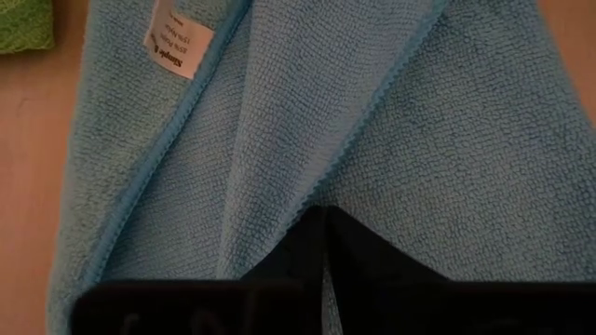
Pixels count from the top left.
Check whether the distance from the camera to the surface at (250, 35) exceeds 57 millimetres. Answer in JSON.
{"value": true}
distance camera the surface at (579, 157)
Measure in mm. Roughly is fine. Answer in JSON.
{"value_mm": 100}
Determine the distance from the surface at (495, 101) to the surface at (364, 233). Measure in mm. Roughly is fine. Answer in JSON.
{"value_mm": 70}
